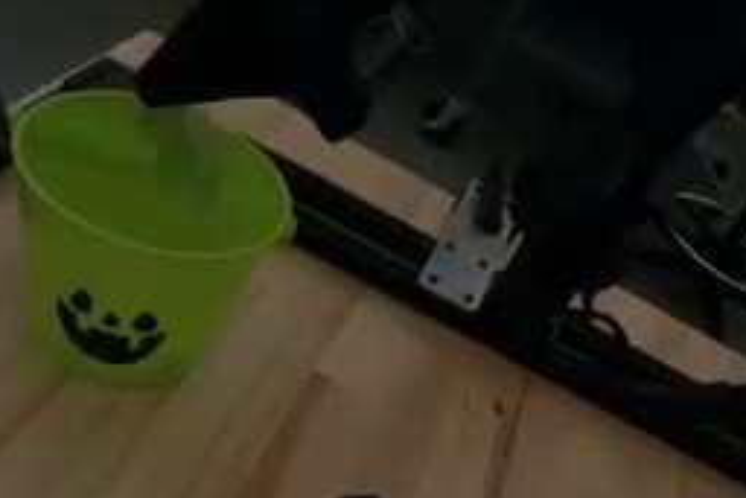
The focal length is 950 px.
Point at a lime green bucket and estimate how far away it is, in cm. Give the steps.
Pixel: (129, 246)
Edge pixels: (24, 238), (289, 238)
Size in pixels = 289 − 24 = 265 px
Actual size ≈ 13.6 cm
Distance from the camera = focal length × actual size / size in pixels = 950 × 13.6 / 265 = 48.8 cm
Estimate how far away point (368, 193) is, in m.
0.815
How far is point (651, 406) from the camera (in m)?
0.758
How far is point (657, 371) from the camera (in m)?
0.793
